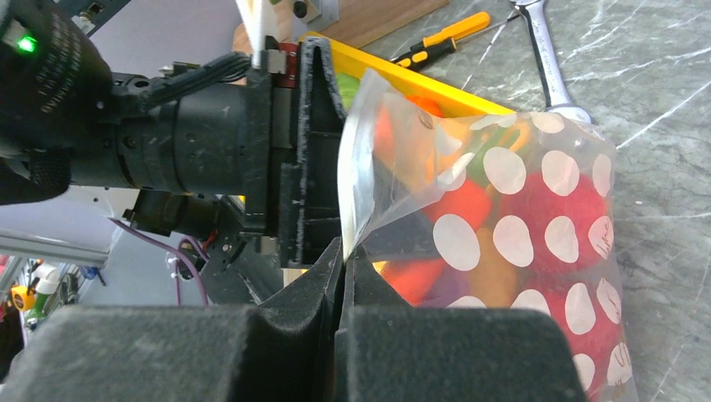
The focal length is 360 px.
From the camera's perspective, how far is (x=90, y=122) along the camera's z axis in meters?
0.14

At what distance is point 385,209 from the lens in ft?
0.54

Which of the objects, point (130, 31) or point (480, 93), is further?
point (130, 31)

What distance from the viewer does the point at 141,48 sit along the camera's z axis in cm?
67.6

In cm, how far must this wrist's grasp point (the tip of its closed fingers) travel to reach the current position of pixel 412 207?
4.4

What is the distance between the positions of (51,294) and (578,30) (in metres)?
1.14

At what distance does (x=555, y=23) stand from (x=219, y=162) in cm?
39.4

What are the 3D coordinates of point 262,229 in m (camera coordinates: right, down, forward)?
(-0.045, 0.013, 0.164)

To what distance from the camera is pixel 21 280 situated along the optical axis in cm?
86.2

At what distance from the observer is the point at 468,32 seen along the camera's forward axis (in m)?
0.44

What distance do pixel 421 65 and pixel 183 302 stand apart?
1.665ft

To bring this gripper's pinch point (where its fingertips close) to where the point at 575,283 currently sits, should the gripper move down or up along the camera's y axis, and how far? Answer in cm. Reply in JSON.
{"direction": "down", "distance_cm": 3.3}

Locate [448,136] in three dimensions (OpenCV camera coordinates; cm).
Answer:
(4.9, -3.6, 20.6)

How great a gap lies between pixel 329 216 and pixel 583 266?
0.17 metres

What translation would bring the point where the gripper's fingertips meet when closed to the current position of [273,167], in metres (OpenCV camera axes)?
(-0.034, -0.033, 0.014)

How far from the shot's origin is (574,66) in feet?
1.19

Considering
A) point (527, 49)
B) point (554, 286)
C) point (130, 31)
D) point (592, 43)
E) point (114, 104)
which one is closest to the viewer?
point (114, 104)

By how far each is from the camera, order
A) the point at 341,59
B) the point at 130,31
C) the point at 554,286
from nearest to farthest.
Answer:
the point at 554,286 < the point at 341,59 < the point at 130,31

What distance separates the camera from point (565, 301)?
0.703 ft

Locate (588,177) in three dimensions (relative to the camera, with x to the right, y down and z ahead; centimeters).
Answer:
(15.8, -1.5, 25.2)

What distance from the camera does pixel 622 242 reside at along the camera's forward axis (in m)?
0.30

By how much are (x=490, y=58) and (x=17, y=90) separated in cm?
42.1

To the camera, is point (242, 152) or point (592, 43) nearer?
point (242, 152)

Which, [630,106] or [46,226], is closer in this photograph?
[630,106]

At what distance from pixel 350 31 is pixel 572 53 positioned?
1.027 feet

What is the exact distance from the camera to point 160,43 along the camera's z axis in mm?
693

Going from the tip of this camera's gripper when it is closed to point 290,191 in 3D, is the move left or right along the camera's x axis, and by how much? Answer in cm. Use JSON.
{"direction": "left", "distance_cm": 2.5}
